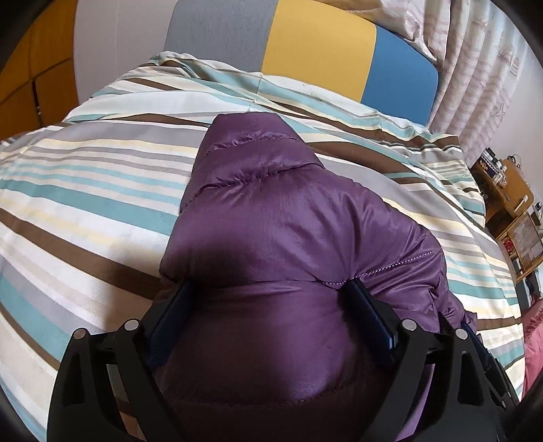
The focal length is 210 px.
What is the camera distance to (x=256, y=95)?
1.612 ft

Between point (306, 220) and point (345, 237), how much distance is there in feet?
0.08

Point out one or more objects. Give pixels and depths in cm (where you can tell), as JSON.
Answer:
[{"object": "striped bed", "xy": [85, 177]}, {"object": "purple puffer jacket", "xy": [272, 211], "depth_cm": 9.7}]

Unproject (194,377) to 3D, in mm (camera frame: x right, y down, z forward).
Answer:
(-35, 69, 72)

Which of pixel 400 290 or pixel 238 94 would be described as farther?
pixel 238 94

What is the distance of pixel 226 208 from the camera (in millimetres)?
101

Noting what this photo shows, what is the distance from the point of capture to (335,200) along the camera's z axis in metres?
0.10

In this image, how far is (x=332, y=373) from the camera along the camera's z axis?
7.3 centimetres

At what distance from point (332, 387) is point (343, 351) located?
0.72 inches

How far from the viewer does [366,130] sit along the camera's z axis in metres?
0.62

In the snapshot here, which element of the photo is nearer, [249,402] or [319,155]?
[249,402]

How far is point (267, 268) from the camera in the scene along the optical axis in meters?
0.10

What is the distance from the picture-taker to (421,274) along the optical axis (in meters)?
0.11

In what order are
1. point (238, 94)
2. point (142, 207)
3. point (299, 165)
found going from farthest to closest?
point (238, 94)
point (142, 207)
point (299, 165)

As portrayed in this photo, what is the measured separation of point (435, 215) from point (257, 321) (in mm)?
269

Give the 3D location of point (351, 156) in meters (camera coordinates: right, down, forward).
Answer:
(0.110, -0.096, 0.263)

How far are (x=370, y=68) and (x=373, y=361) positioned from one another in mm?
863

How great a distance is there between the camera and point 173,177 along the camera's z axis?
17.6 cm
